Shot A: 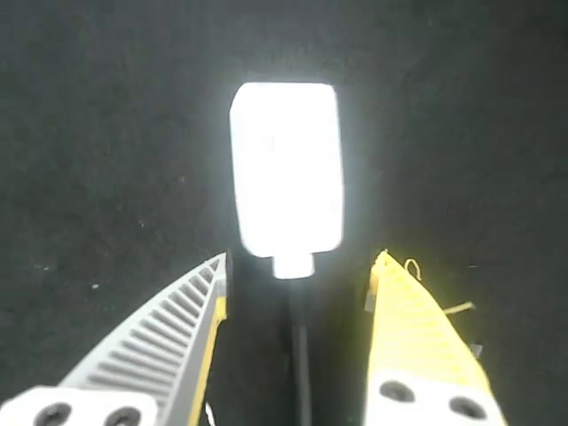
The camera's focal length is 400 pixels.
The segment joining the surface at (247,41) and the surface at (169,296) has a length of 9.4 centimetres.
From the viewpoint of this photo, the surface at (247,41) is 14.6 centimetres away.
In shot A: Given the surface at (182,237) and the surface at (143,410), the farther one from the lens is the surface at (182,237).
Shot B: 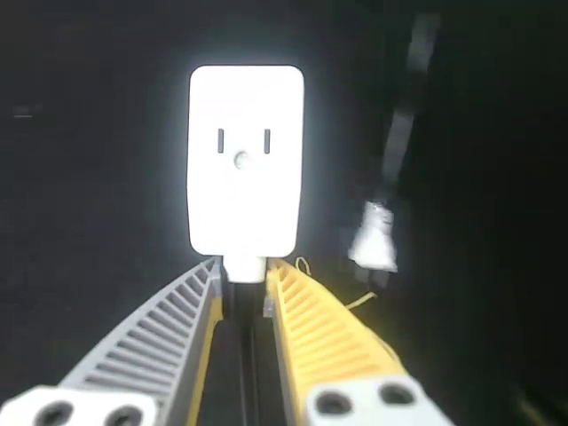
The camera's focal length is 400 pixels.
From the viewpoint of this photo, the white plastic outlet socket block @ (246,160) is 11.4 centimetres away.
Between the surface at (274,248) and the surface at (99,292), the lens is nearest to the surface at (274,248).
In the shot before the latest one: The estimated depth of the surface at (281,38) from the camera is 14.8 centimetres.
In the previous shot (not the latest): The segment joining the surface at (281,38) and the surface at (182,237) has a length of 8.1 centimetres.
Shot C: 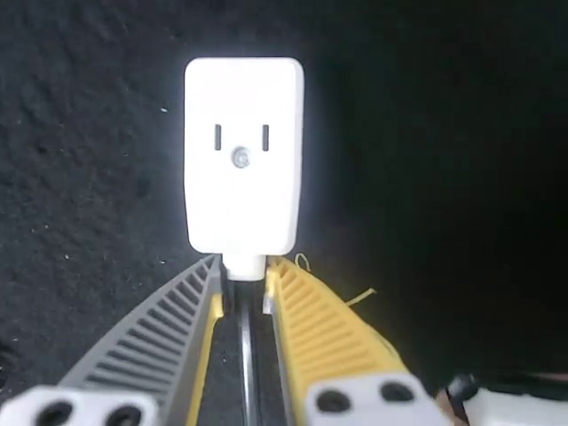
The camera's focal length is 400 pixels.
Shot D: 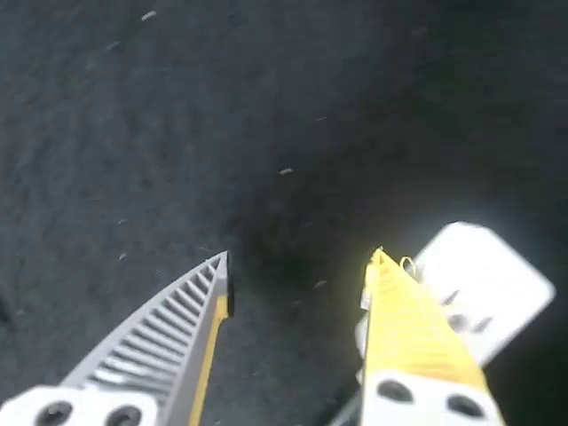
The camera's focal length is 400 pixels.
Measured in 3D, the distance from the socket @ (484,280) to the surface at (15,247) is 16.3 centimetres.
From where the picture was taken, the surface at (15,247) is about 15.5 centimetres away.
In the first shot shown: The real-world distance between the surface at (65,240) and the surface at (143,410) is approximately 8.2 centimetres.
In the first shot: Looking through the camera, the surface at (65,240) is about 13.3 centimetres away.
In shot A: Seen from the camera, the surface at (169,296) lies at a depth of 10.4 centimetres.
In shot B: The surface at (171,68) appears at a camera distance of 25.5 centimetres.
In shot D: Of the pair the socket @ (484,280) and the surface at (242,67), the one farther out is the surface at (242,67).
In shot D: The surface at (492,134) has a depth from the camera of 13.2 centimetres.
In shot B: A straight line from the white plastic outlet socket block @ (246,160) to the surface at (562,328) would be 25.7 centimetres long.
